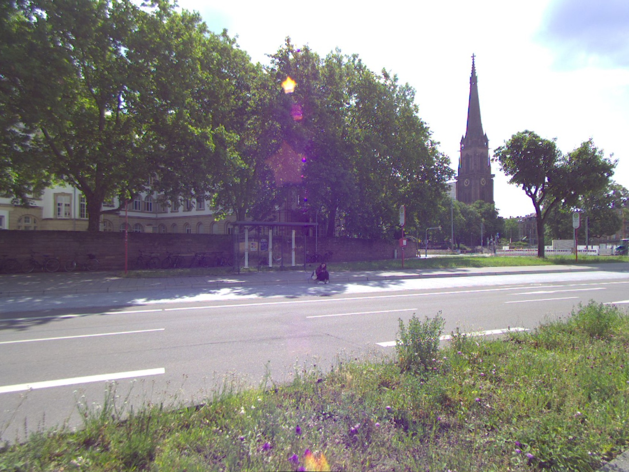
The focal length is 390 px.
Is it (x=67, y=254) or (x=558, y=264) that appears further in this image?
(x=558, y=264)

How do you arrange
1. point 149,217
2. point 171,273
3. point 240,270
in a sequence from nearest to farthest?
point 171,273 < point 240,270 < point 149,217

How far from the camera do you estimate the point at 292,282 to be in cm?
1634

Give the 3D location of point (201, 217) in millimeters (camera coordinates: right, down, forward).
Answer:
(-17392, -2756, 58867)

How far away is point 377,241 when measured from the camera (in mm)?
45911

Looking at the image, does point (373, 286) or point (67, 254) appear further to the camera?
point (67, 254)

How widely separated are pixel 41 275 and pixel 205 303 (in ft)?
36.4

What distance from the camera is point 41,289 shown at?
13338 millimetres

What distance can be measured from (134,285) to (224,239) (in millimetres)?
13814

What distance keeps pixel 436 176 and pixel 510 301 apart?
38.3 m

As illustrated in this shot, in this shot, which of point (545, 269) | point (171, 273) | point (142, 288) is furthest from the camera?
point (545, 269)

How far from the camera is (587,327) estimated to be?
595cm

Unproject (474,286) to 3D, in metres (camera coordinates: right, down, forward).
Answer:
(5.99, 1.84, 14.63)

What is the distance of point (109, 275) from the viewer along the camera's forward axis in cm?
1702

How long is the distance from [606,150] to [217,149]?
31873 mm

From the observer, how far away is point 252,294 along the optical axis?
43.2ft

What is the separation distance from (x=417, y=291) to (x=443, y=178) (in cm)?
3632

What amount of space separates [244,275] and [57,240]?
11.6m

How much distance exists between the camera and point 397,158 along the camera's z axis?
3518 centimetres

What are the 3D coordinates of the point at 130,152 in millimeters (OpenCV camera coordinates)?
(-8657, -3758, 18057)

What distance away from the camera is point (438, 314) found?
8414 mm

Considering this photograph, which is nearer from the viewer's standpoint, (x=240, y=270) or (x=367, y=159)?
(x=240, y=270)

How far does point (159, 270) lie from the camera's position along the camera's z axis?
19735mm
